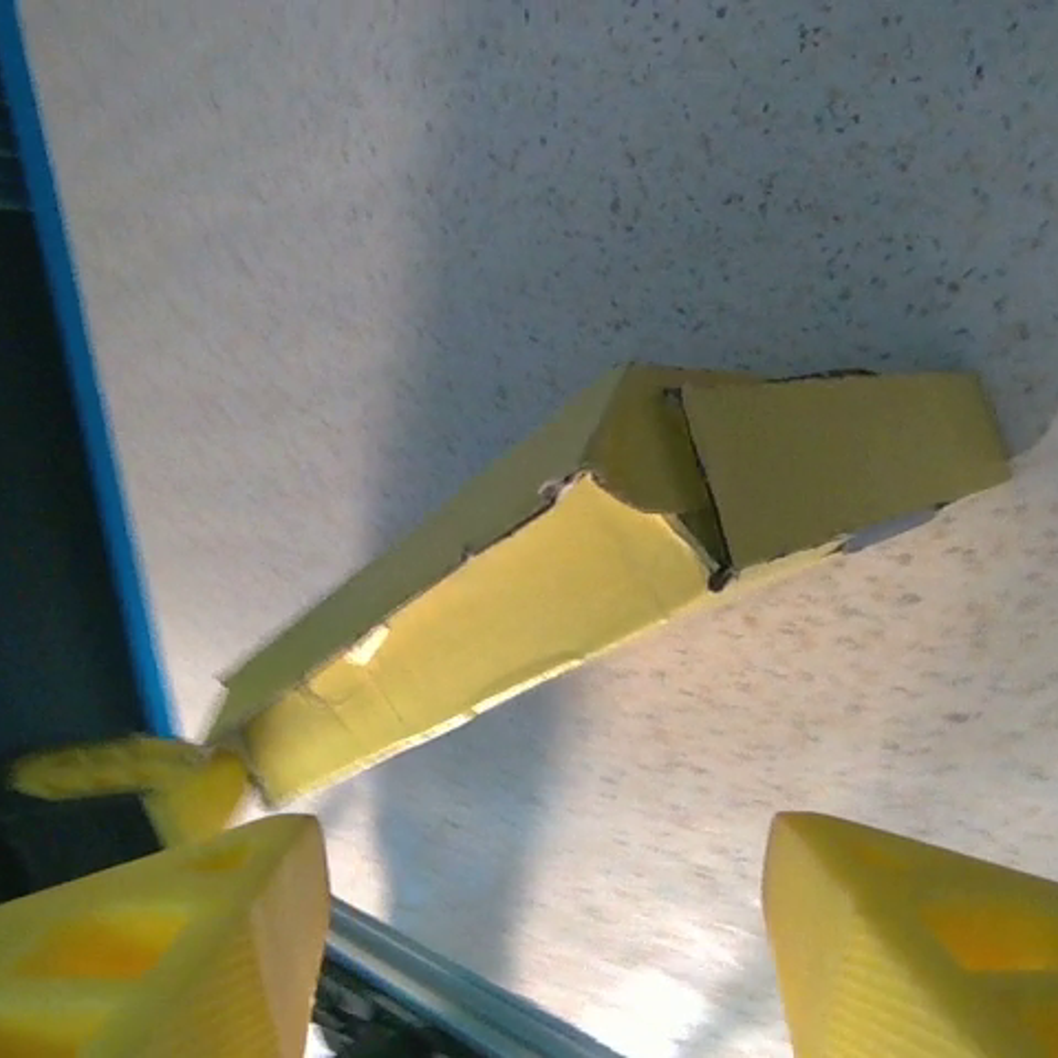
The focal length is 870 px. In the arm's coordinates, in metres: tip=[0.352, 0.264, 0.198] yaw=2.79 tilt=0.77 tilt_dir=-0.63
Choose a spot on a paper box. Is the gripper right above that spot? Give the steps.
Paper box: pixel (486, 607)
Where the gripper would land: (1028, 528)
Error right in the image ≈ -0.063 m
Error up in the image ≈ 0.000 m
Image right, in the arm's axes = (cos(yaw), sin(yaw)) = (cos(2.79), sin(2.79)) = (-0.939, 0.344)
Image up, in the arm's axes = (-sin(yaw), cos(yaw)) = (-0.344, -0.939)
Move = error right · image right + error up · image up = -0.063 · (-0.939, 0.344) + 0.000 · (-0.344, -0.939) = (0.059, -0.022) m
Goal = tip + move = (0.352, 0.264) + (0.059, -0.022) = (0.411, 0.242) m
Distance to move = √(0.059² + (-0.022)²) = 0.063 m
Lined up (within 0.02 m)? 0.063 ≥ 0.02, so no
